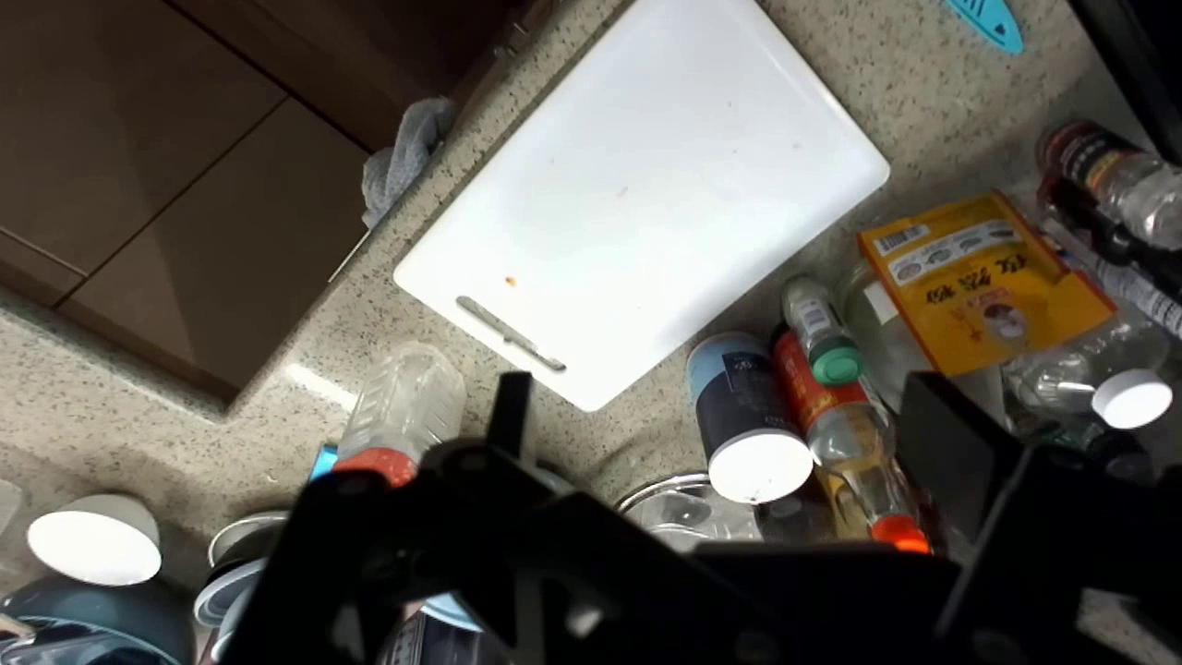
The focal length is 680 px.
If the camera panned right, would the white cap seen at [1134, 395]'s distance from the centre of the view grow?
no
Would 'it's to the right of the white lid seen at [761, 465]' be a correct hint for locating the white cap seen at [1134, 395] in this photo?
yes
